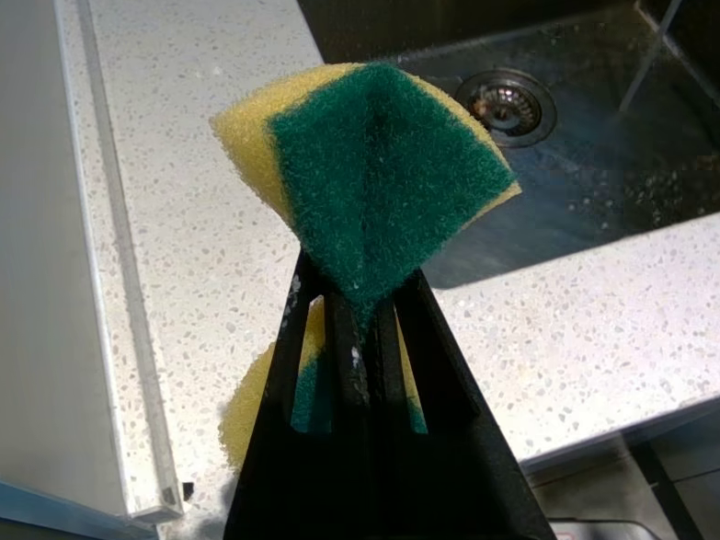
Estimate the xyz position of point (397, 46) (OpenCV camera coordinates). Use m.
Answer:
(0.044, -0.271, 0.735)

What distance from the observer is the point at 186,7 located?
42.0cm

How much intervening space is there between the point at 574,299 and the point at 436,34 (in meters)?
0.497

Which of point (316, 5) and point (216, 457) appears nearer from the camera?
point (216, 457)

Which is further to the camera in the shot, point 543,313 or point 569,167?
point 569,167

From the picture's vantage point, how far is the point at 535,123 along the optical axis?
2.342ft

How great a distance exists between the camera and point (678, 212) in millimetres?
670

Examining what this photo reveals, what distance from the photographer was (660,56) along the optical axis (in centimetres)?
77.5

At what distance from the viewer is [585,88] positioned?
0.743 m

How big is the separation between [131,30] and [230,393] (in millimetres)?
273

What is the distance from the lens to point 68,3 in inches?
15.58

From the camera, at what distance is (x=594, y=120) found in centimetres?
72.2

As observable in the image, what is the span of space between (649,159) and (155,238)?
58.0 centimetres

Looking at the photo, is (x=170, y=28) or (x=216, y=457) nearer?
(x=216, y=457)

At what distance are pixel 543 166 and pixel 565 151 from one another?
0.036 meters

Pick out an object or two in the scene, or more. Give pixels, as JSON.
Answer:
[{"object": "sponge", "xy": [369, 183]}]

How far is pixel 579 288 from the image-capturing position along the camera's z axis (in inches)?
13.70

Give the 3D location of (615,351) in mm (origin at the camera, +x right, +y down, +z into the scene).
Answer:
(135, 44, 333)
